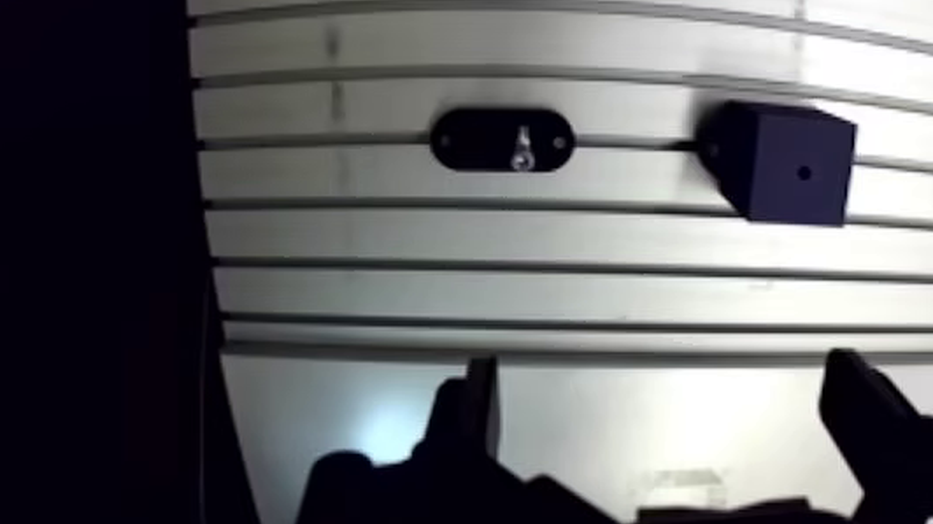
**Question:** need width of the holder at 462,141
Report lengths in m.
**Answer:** 0.05 meters

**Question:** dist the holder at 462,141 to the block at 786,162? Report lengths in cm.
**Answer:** 23 centimeters

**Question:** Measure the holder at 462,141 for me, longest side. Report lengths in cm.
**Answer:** 11 centimeters

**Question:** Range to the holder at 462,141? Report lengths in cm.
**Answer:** 47 centimeters

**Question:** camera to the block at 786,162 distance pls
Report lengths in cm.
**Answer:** 43 centimeters

